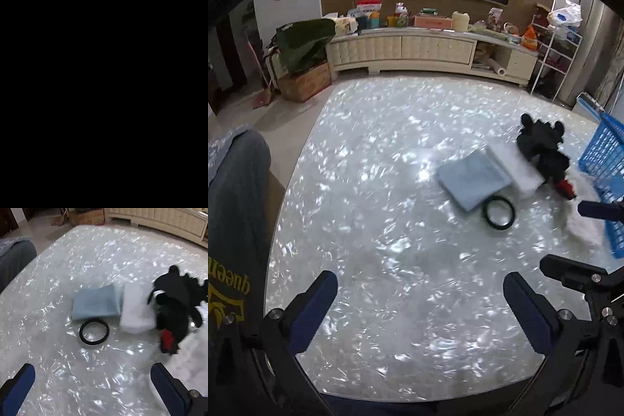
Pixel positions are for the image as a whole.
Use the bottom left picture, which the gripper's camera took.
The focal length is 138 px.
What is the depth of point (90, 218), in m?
1.16
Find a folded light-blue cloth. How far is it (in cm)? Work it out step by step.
Position in the image: (96, 304)
Edges: (73, 304), (122, 299)
Apparent size = sqrt((122 - 73)**2 + (304 - 299)**2) = 49 px
Actual size ~ 8.8 cm
Distance = focal length * actual size / apparent size = 138 * 8.8 / 49 = 24.8 cm
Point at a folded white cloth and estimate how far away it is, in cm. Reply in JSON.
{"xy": [136, 311], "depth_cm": 20.6}
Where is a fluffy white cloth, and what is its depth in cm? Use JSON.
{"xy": [198, 357], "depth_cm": 15.4}
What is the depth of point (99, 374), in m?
0.19
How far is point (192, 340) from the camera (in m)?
0.17
